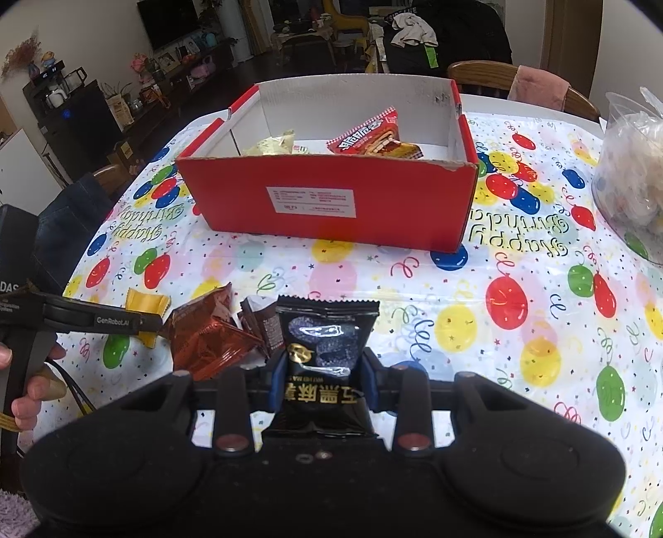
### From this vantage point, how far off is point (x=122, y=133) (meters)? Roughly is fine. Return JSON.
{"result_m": 1.89}

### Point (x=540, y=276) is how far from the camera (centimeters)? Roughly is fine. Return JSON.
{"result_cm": 25}

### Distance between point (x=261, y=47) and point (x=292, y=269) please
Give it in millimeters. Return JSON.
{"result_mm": 4841}

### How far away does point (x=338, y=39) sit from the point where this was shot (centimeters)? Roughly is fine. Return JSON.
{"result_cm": 321}

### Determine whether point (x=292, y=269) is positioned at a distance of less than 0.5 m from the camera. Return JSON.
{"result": true}

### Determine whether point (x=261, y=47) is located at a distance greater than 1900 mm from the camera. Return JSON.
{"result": true}

